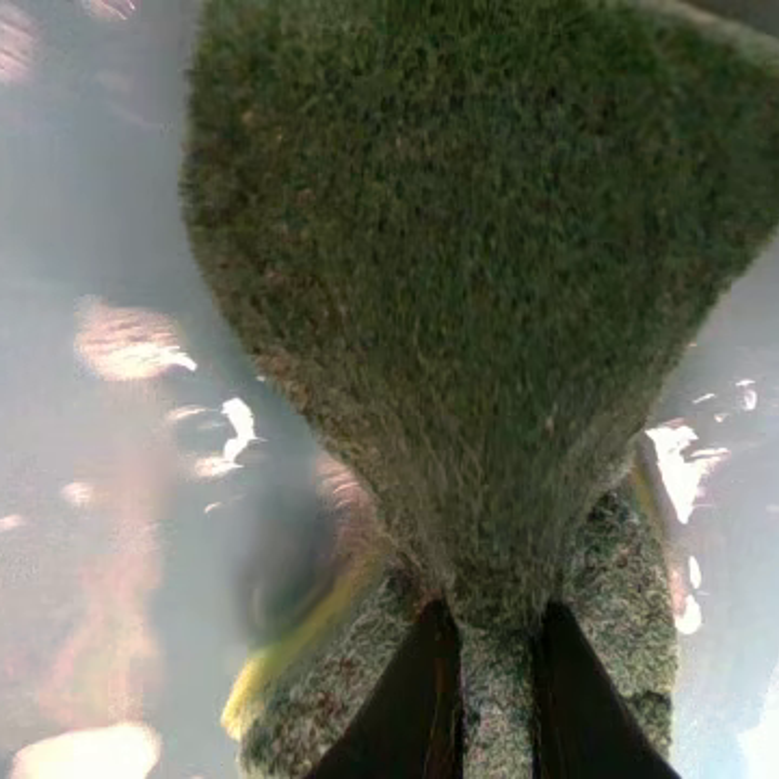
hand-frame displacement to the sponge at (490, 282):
0.000 m to the right, 0.048 m up, 0.007 m forward
